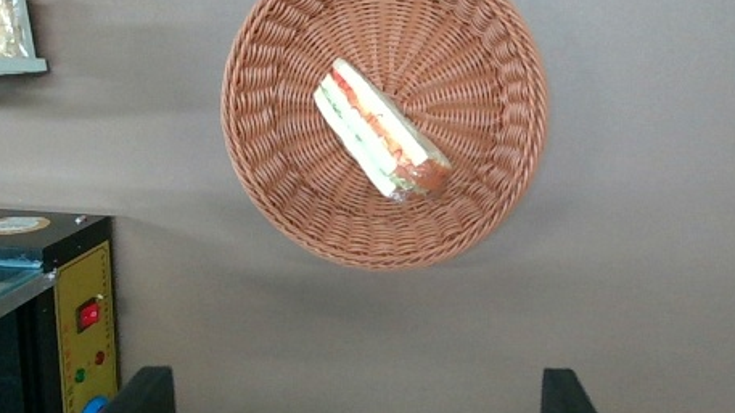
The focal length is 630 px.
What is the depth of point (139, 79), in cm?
61.8
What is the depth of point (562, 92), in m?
0.60
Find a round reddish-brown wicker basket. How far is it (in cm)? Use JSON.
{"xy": [402, 10], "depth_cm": 57.9}
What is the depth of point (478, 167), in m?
0.60
